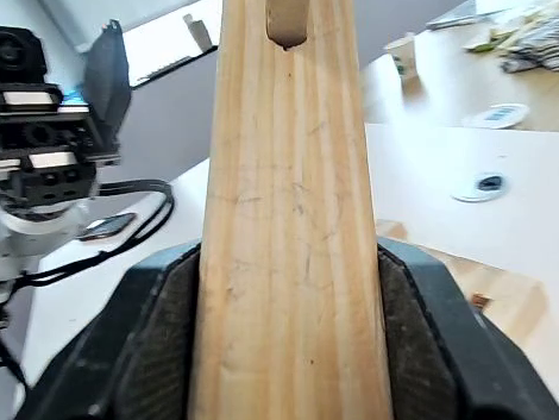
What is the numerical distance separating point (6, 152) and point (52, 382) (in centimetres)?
18.6

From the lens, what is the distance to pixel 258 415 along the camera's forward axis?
2.59 inches

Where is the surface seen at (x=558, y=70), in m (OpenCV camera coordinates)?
(0.439, -0.218, 0.583)

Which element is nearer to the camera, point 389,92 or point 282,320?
point 282,320

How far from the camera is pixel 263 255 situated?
8.0 centimetres

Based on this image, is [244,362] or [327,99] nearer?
[244,362]

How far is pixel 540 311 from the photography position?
0.777 ft

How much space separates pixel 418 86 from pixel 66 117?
73.6 cm

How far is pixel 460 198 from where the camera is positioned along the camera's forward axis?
0.396m

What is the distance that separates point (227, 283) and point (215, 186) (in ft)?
0.085

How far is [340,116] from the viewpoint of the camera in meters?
0.096

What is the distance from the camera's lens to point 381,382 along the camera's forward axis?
0.222ft

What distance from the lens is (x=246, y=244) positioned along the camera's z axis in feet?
0.266

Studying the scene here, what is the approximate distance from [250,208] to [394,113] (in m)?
0.694

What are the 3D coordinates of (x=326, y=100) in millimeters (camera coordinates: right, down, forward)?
(12, -29, 98)

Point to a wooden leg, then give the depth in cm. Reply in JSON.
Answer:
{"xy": [291, 237], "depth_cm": 8.1}

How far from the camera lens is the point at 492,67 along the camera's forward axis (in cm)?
70.4

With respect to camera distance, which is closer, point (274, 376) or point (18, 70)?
point (274, 376)
